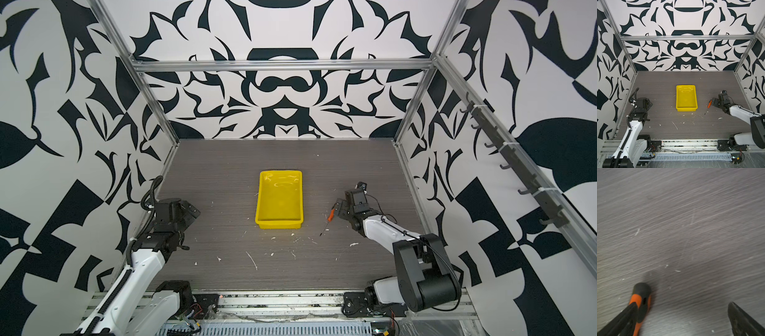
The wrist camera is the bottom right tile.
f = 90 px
(1) Give the distance from the end effector fingertips to the handle at pixel (642, 294). In centimetres, please.
Solution: 5.2 cm.
